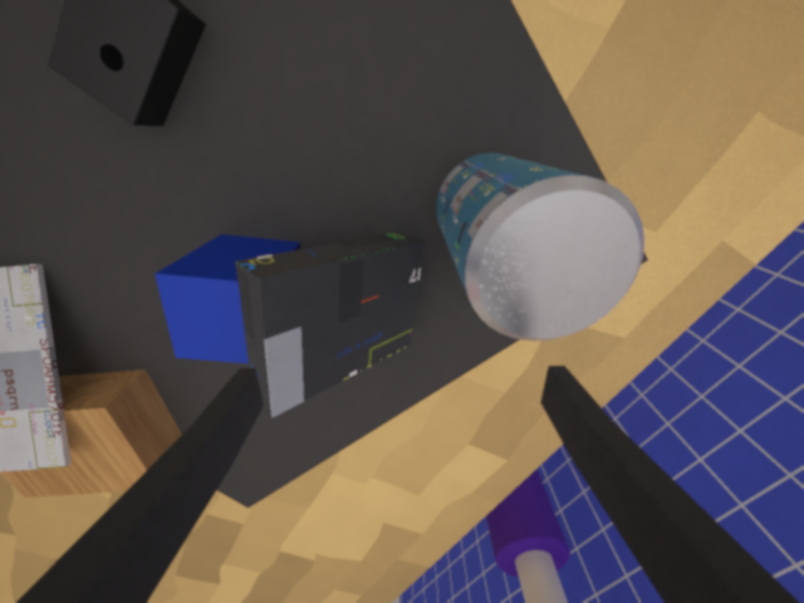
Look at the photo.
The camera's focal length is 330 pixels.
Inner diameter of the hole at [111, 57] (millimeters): 12
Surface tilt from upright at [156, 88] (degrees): 0
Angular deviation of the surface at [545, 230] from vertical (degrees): 90
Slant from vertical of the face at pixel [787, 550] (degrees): 0
